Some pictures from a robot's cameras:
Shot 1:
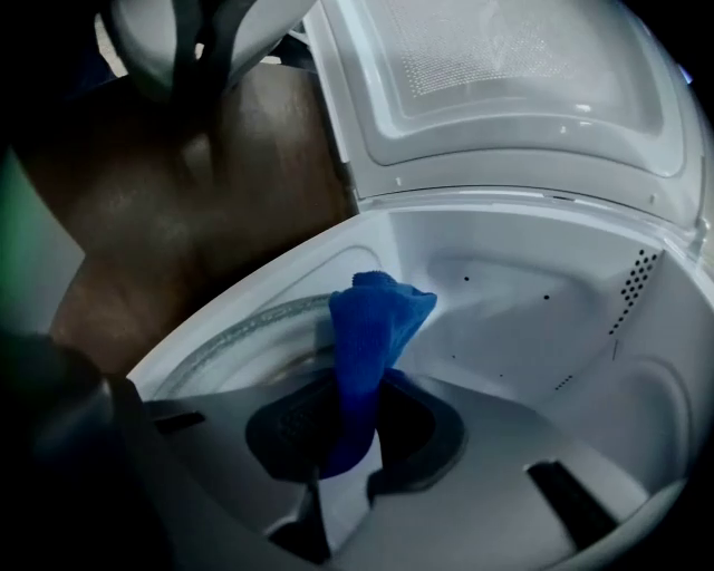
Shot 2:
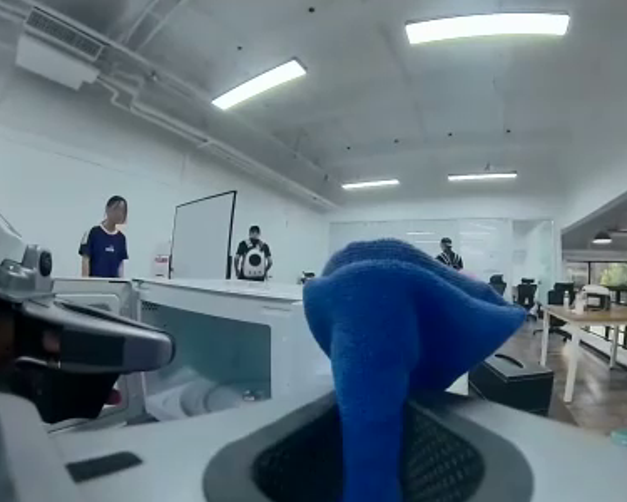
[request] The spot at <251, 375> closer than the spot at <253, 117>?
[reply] Yes
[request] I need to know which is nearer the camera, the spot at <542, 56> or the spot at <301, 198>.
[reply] Out of the spot at <542, 56> and the spot at <301, 198>, closest to the camera is the spot at <542, 56>.
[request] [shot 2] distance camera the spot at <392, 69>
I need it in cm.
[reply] Relative to the camera, the spot at <392, 69> sits at a depth of 292.8 cm.
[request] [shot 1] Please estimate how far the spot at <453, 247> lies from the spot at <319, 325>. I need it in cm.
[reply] The estimated distance from the spot at <319, 325> to the spot at <453, 247> is 10.2 cm.
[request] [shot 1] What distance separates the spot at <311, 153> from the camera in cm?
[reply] The spot at <311, 153> appears at a camera distance of 11.4 cm.
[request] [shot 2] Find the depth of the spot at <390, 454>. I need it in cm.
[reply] The spot at <390, 454> sits 7.5 cm from the camera.
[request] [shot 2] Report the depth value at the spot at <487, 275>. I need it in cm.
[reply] The spot at <487, 275> has a depth from the camera of 435.9 cm.
